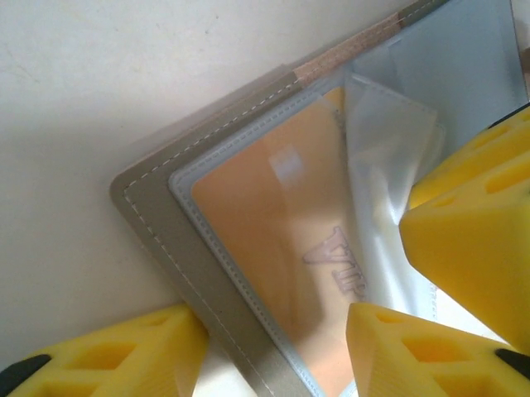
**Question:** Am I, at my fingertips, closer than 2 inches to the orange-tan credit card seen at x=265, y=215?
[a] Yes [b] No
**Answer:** [a] Yes

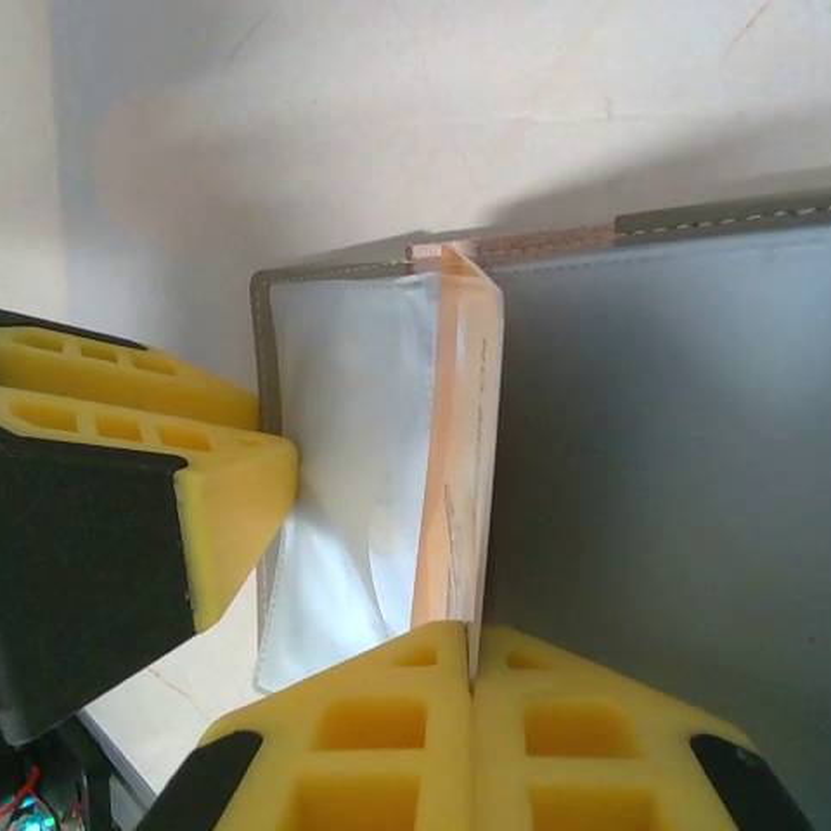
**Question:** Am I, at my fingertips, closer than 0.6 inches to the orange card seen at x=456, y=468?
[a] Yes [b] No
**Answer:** [b] No

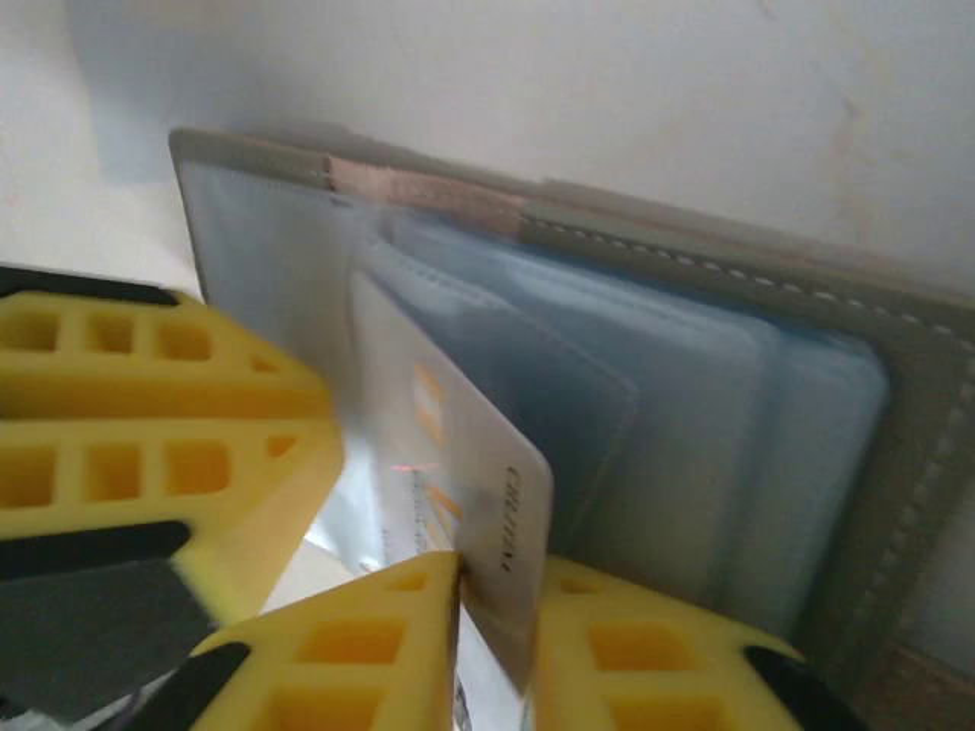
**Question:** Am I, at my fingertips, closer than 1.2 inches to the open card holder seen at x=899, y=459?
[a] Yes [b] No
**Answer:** [b] No

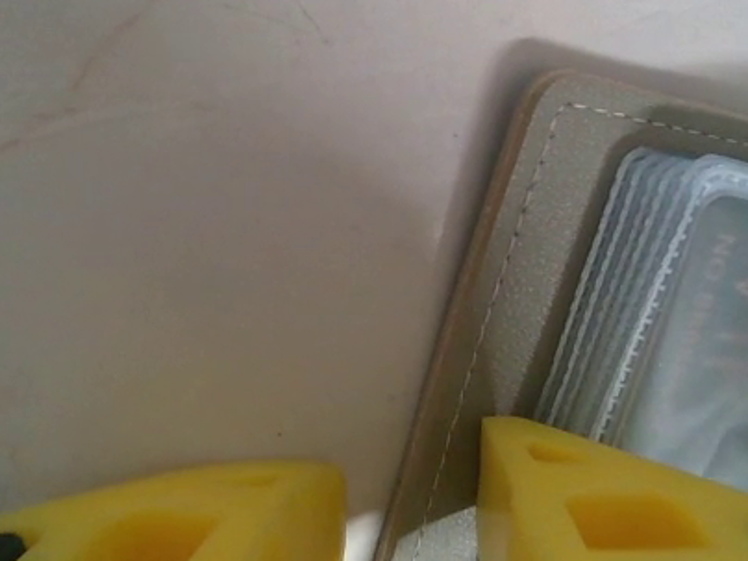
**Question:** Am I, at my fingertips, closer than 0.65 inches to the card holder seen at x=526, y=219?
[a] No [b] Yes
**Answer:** [a] No

